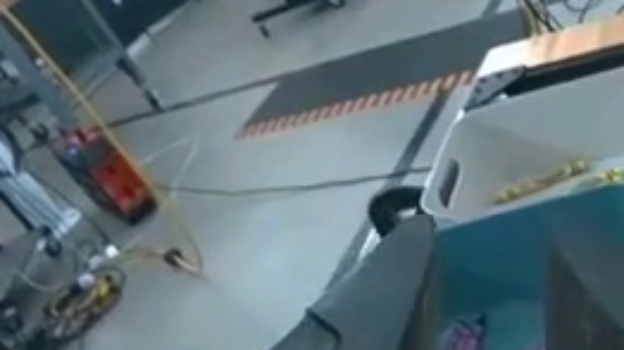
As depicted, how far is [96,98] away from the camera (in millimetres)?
5291

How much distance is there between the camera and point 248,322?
238.8cm

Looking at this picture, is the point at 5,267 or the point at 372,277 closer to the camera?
the point at 372,277

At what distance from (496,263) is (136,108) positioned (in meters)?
4.410

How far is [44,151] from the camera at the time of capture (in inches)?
170.97

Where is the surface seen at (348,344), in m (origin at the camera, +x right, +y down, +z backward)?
(0.004, 0.015, -0.070)

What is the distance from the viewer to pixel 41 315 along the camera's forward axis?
10.155ft

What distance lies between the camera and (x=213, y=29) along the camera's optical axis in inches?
212.31

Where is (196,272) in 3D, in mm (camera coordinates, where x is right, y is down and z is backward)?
(-391, 335, -2816)

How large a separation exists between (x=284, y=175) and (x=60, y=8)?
218.3 cm

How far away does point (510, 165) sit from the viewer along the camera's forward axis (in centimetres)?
67.0

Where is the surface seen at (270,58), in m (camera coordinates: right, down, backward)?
(-0.216, -0.644, -4.266)

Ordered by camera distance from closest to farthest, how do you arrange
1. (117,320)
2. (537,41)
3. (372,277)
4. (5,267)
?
(372,277) → (537,41) → (117,320) → (5,267)

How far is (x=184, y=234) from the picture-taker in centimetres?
310.6

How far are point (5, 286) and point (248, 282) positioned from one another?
128.2 cm

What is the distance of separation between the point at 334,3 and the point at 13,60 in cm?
170.5

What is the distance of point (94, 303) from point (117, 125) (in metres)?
1.921

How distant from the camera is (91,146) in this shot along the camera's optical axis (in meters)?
3.386

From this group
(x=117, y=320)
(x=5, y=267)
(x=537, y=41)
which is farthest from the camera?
(x=5, y=267)

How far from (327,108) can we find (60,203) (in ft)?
4.287

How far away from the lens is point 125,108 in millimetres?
4921

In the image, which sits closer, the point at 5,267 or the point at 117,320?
the point at 117,320
